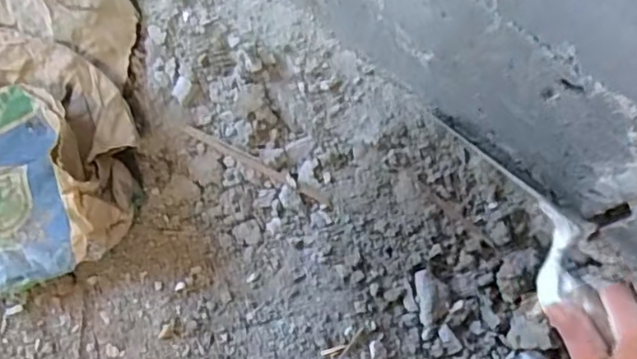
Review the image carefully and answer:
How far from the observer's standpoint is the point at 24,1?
0.55m

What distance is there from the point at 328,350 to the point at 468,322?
122 millimetres

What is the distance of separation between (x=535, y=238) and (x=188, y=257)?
291 mm

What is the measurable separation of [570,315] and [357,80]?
24.9 centimetres

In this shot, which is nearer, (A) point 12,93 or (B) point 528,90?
(B) point 528,90

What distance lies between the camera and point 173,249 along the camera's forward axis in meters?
0.53

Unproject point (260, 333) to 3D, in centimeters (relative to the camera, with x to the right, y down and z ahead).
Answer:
(-4.8, 12.7, 50.5)

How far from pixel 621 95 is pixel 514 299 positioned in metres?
0.21

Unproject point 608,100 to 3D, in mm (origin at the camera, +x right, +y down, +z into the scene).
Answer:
(168, -45, 375)

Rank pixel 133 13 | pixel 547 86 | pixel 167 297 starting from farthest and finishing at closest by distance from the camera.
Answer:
pixel 133 13, pixel 167 297, pixel 547 86

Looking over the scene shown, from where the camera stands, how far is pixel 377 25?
47.5 centimetres

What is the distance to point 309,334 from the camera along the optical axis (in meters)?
0.50

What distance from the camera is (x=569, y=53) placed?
0.37 metres

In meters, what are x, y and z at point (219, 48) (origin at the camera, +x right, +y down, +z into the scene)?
(-0.089, -0.116, 0.557)

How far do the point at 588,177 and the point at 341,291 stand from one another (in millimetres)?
204

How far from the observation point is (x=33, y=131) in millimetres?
518

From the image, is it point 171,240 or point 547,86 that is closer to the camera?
point 547,86

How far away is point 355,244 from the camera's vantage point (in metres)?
0.53

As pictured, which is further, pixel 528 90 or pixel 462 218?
pixel 462 218

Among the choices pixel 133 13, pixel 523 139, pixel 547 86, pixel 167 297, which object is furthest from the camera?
pixel 133 13

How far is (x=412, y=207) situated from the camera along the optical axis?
0.52 m

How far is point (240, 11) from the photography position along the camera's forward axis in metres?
0.56

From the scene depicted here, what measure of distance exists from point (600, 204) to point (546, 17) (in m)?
0.17
